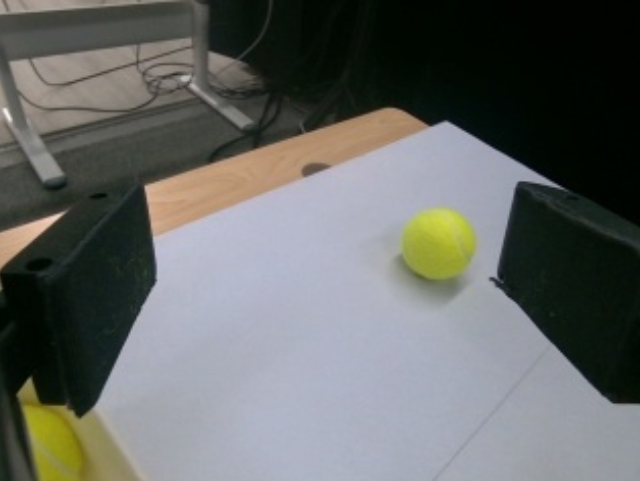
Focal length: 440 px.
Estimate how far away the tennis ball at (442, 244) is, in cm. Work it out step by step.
True size ~ 6.4 cm
Opposite edges: (402, 244), (475, 244)
Apparent size = 475 - 402 = 73 px
Depth = focal length * true size / apparent size = 440 * 6.4 / 73 = 38.6 cm
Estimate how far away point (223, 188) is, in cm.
51.9
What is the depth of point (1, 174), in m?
1.47
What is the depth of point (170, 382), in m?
0.31
